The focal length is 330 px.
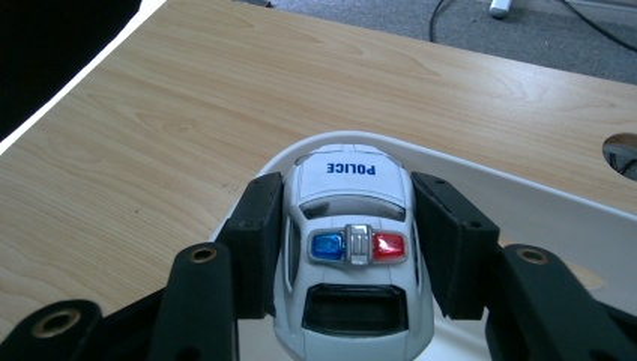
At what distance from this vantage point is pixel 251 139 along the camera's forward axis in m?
0.312

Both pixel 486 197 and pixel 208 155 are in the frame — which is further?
pixel 208 155

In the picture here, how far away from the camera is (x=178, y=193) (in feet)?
0.950

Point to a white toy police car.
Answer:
(349, 250)

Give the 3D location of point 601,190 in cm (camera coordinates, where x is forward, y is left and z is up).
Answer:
(25.6, -22.4, -0.8)

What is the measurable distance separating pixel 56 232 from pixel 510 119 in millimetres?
415

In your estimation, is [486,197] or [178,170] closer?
[486,197]

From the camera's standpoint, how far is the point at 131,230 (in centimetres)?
27.5

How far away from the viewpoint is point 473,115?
0.303 m

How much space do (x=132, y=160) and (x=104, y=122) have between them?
0.223 ft

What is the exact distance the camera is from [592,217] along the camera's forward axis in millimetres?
246

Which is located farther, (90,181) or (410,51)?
(410,51)

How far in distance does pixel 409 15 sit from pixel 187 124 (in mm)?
1317

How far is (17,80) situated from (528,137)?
1266mm

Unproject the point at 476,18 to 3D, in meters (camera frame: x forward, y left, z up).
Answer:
(1.311, -0.643, 0.651)

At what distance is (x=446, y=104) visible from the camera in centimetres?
31.3

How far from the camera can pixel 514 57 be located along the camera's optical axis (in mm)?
1189

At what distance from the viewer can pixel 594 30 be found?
122.2 cm
